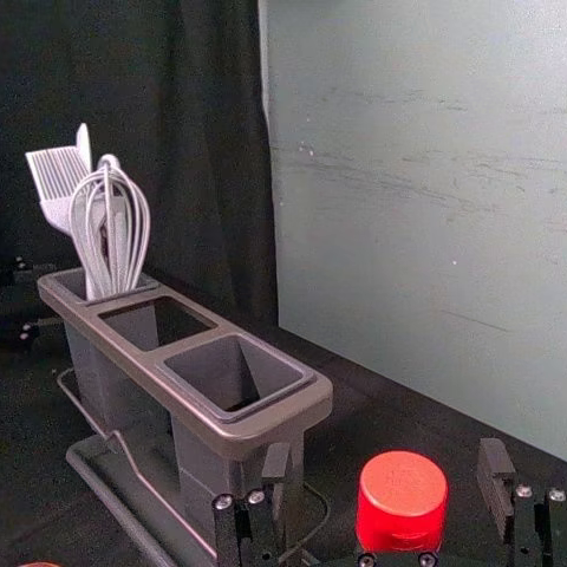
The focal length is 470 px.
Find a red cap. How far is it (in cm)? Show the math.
Position in the image: (402, 501)
Edges: (357, 501), (447, 503)
Size in the image = √((447 - 357)² + (503 - 501)²) = 90 px
Physical size ≈ 2.8 cm
Distance = focal length · physical size / size in the image = 470 · 2.8 / 90 = 14.6 cm
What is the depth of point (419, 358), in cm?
85.7
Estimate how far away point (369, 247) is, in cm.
85.8
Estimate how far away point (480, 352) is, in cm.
77.4
